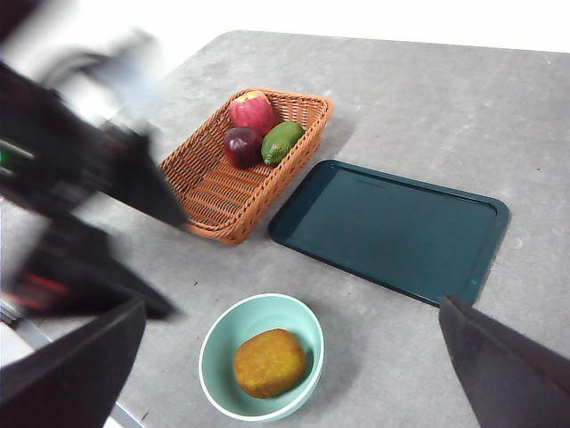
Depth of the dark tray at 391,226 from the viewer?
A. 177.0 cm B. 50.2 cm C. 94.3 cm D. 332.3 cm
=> B.
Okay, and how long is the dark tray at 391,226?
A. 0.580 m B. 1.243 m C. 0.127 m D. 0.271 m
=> D.
